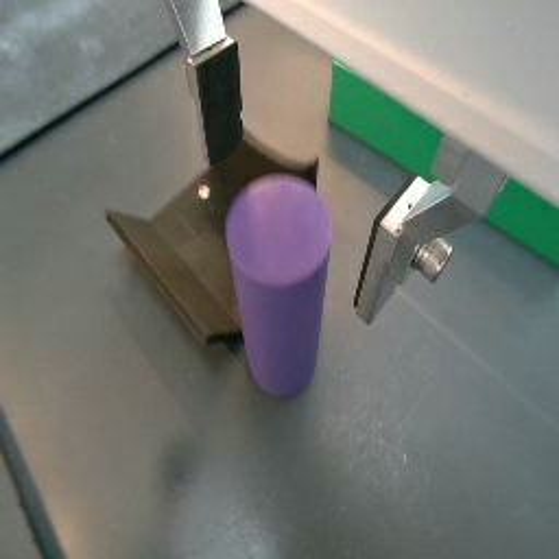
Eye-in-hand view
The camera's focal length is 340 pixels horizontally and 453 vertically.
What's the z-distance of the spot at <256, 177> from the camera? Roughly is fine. 27 centimetres.
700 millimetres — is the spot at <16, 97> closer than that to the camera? Yes.
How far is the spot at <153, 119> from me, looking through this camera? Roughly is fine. 36 centimetres.
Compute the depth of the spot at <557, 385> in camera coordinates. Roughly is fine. 22 centimetres.
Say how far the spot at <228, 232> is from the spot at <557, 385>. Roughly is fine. 23 centimetres.
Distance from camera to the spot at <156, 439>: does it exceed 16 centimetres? Yes.
